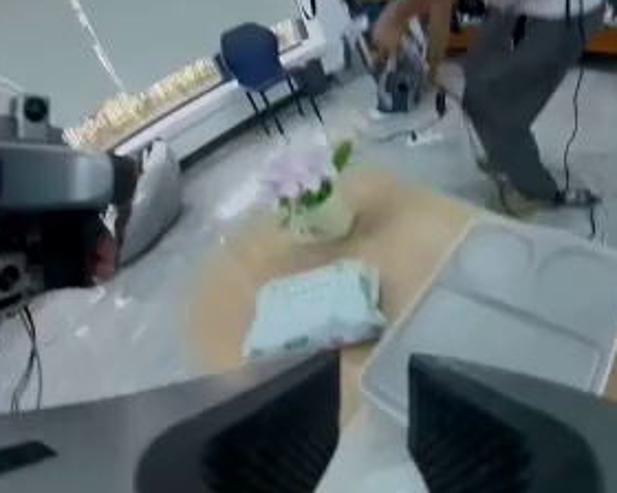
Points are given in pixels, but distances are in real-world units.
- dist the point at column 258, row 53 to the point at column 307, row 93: 0.71m
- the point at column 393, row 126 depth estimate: 1.91m
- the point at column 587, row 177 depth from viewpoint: 0.98m
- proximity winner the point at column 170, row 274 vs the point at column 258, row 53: The point at column 170, row 274
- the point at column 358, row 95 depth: 2.54m
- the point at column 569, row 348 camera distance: 0.24m
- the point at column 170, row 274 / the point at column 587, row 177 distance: 1.98m
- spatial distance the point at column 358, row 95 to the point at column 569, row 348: 2.67m
